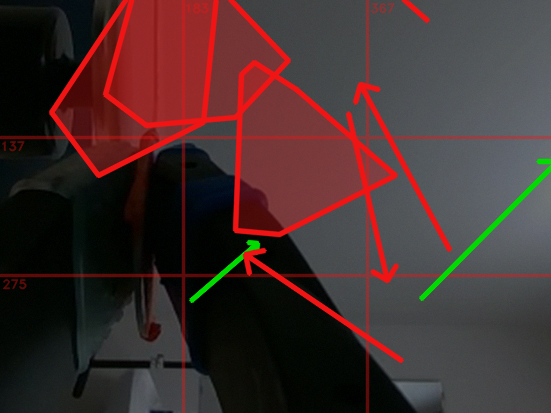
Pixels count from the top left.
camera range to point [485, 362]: 2.62 m
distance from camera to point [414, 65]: 1.39 m
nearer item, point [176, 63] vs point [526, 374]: point [176, 63]
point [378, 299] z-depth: 2.43 m
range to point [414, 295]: 2.40 m
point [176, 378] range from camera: 2.53 m
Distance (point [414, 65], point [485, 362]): 1.55 m
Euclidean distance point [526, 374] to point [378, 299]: 0.64 m
